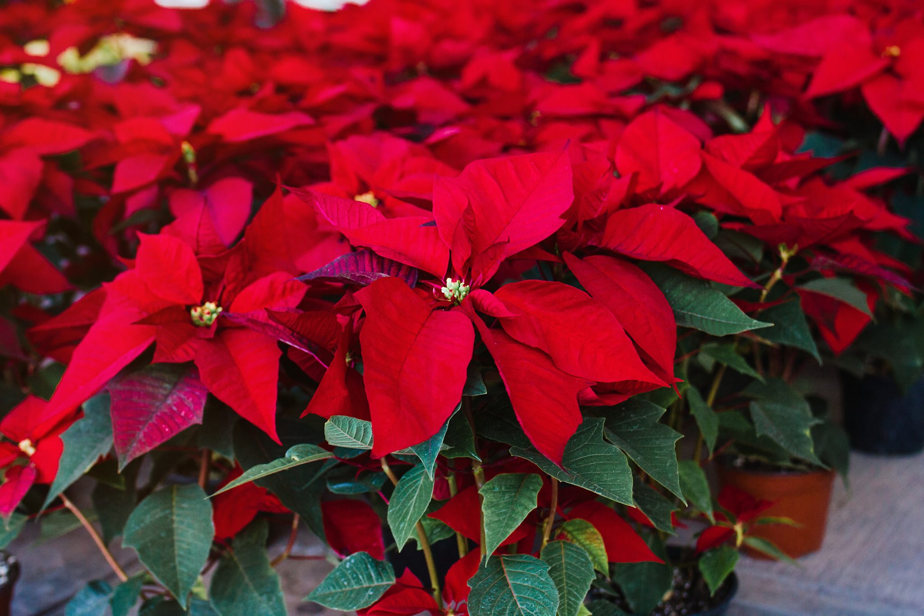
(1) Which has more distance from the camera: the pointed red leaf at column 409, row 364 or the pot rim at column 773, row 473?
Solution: the pot rim
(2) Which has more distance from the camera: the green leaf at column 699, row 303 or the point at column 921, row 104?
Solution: the point at column 921, row 104
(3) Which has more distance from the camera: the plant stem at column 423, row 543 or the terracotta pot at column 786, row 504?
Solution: the terracotta pot
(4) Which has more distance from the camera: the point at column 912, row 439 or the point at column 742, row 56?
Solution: the point at column 912, row 439
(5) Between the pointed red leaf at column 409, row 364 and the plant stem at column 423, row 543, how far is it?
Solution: 0.21 m
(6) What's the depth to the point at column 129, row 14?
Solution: 1.51 m
